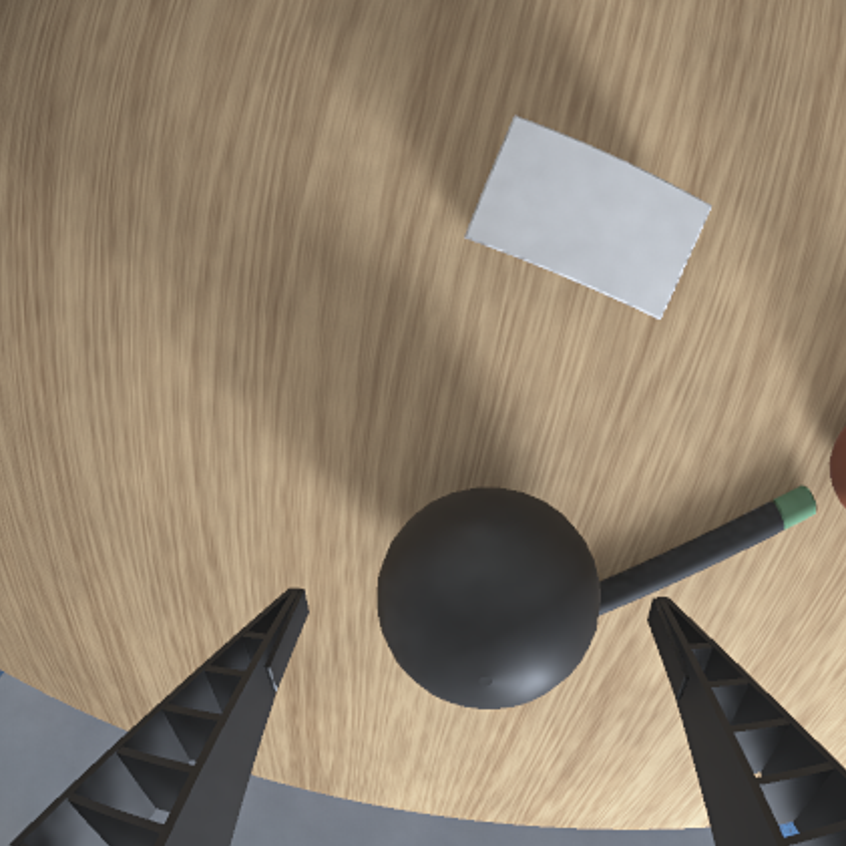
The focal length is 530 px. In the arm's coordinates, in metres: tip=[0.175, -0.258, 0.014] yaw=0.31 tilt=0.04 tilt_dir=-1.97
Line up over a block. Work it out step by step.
Block: at (587, 216)
Where the gripper would land: (484, 505)
Gap right in the image ≈ 0.022 m
Gap up in the image ≈ 0.091 m
Image right, in the arm's axes = (cos(yaw), sin(yaw)) = (cos(0.31), sin(0.31)) = (0.952, 0.305)
Image up, in the arm's axes = (-sin(yaw), cos(yaw)) = (-0.305, 0.952)
Move = gap right · image right + gap up · image up = 0.022 · (0.952, 0.305) + 0.091 · (-0.305, 0.952) = (-0.007, 0.093) m
Goal = tip + move = (0.175, -0.258) + (-0.007, 0.093) = (0.168, -0.165) m
Distance to move = √((-0.007)² + 0.093²) = 0.093 m
Already lined up (within 0.02 m)? 0.093 ≥ 0.02, so no
